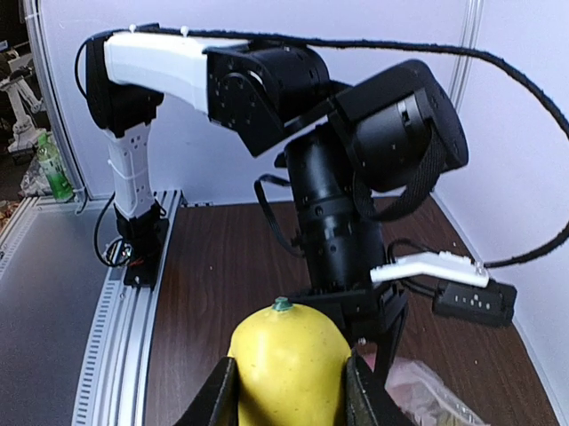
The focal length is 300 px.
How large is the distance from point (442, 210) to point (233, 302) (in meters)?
0.596

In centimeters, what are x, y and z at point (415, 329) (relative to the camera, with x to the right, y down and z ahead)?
(23.0, 21.6, 48.7)

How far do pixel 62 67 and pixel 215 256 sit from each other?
0.578 m

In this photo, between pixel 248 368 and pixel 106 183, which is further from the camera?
pixel 106 183

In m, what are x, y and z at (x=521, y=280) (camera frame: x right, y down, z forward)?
(0.496, 0.149, 0.499)

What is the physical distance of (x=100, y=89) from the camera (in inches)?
11.09

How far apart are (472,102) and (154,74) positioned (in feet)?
2.394

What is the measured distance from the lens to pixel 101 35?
9.80 inches

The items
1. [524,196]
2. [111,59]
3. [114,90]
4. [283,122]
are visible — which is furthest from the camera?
[524,196]

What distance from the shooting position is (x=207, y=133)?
27.48 inches

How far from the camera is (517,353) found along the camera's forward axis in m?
0.425

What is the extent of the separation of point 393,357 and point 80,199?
864mm

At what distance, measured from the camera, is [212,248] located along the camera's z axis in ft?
2.071

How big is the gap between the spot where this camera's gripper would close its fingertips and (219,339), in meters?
0.427

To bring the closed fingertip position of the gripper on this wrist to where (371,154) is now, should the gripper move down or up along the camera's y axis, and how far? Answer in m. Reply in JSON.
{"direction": "up", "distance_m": 0.086}

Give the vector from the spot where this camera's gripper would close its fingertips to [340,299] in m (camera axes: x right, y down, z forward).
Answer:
(0.027, -0.006, 0.068)

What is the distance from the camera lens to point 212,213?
2.362 feet

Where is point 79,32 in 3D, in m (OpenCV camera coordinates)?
(-0.461, -0.394, 0.470)

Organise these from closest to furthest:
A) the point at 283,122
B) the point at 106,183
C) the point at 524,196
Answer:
the point at 283,122, the point at 524,196, the point at 106,183

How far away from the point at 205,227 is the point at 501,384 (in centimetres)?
70.0

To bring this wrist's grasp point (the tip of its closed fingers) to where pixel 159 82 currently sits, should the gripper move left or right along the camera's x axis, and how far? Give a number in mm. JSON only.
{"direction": "left", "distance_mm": 116}

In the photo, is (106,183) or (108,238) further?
(106,183)

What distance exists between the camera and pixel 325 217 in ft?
0.627

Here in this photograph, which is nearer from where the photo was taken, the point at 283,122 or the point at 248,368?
the point at 248,368

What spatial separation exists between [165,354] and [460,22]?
0.964 meters

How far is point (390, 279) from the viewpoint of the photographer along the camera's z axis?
0.581ft

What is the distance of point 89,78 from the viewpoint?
275 mm
